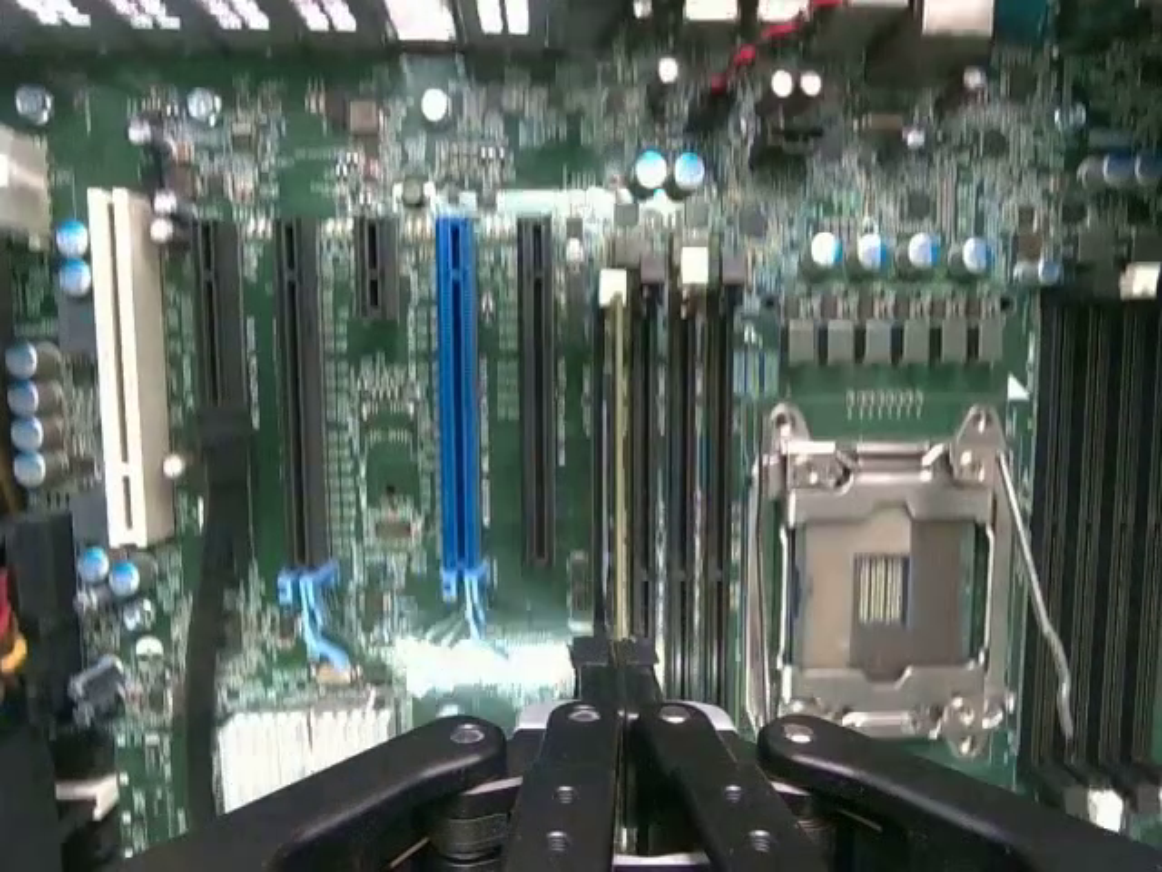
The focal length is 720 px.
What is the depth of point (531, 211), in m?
0.188
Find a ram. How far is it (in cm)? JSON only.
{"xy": [620, 455], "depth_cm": 19.2}
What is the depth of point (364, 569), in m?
0.193
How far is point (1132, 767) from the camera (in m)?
0.202
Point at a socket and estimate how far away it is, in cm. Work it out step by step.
Pixel: (885, 585)
Edges: (783, 577), (1014, 582)
Apparent size = sqrt((1014 - 783)**2 + (582 - 577)**2) = 231 px
Physical size ~ 6.7 cm
Depth = focal length * physical size / apparent size = 720 * 6.7 / 231 = 20.9 cm
